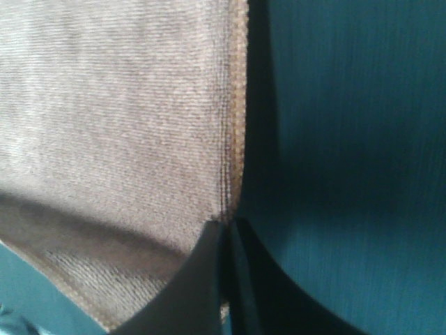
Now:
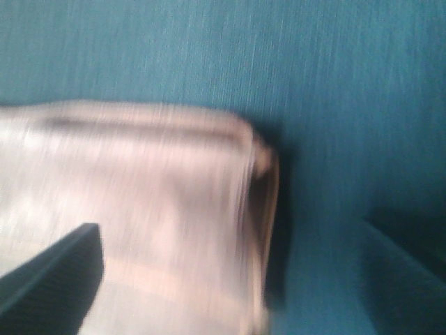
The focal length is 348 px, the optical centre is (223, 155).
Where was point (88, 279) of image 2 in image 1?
on the gripper
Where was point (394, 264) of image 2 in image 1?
on the gripper
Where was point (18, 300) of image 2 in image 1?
on the gripper
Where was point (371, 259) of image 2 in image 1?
on the gripper
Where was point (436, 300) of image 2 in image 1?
on the gripper
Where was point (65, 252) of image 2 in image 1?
on the gripper
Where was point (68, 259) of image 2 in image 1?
on the gripper
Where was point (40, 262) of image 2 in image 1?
on the gripper
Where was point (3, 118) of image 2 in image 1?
out of view
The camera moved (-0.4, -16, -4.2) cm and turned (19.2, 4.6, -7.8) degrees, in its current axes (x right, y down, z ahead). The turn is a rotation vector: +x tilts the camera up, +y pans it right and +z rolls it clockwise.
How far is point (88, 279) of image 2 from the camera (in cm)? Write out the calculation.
Match in image 1: it moves with the camera, so can't triangulate
Estimated depth ≈ 10.8 cm
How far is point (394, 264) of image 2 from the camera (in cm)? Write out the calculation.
Match in image 1: it moves with the camera, so can't triangulate
Estimated depth ≈ 9.3 cm
